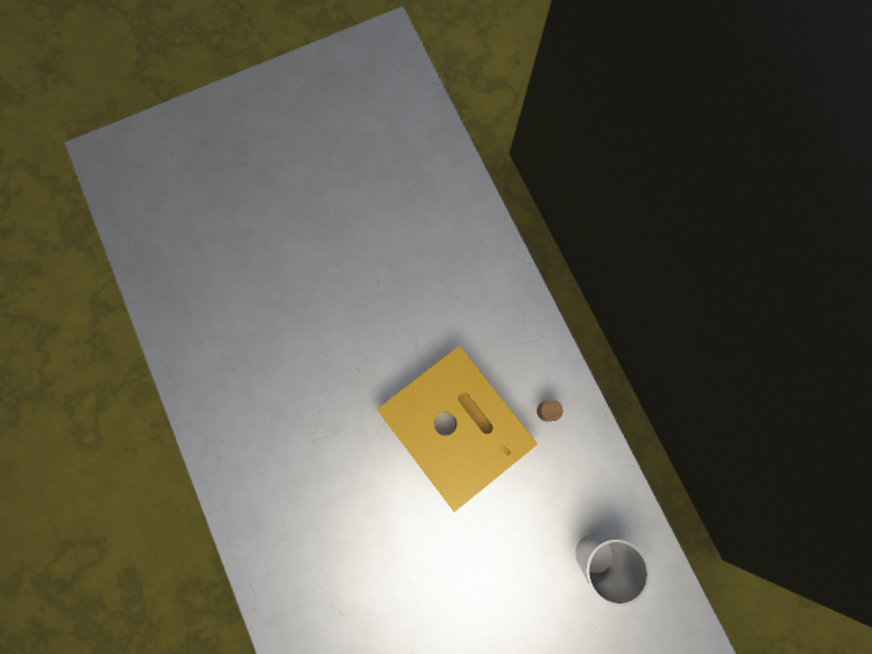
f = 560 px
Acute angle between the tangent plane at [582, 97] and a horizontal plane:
90°
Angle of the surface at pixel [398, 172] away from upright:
90°
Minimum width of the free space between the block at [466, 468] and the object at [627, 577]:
5 in
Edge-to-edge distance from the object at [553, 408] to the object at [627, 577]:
6 in
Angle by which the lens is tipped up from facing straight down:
10°
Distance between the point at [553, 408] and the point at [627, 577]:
9 in
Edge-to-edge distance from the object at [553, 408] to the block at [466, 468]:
1 in
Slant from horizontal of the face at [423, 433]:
0°
